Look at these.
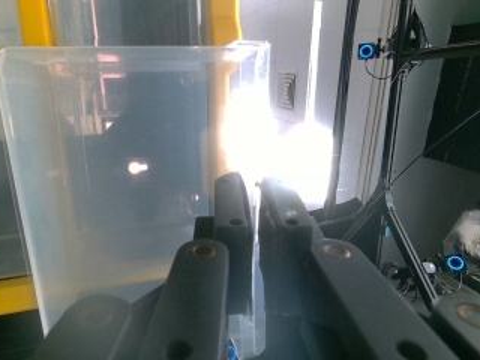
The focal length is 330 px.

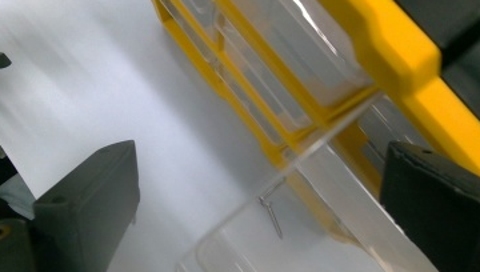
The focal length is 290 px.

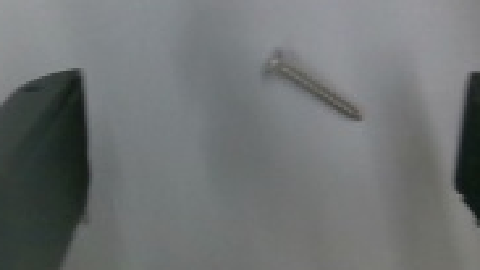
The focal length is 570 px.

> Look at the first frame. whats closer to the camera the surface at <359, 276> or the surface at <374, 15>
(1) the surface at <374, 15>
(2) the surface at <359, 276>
2
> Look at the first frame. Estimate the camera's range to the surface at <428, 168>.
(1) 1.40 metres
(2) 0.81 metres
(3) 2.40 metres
3
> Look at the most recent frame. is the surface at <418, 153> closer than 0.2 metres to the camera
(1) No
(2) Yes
2
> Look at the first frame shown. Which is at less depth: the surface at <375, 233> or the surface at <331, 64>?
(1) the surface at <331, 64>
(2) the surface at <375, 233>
2
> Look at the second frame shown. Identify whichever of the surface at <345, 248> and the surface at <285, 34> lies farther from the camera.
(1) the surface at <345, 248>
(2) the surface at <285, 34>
1
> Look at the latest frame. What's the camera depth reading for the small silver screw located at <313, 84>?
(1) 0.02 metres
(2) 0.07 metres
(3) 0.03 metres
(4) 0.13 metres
4
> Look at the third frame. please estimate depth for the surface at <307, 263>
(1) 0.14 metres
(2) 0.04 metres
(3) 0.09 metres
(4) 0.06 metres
1
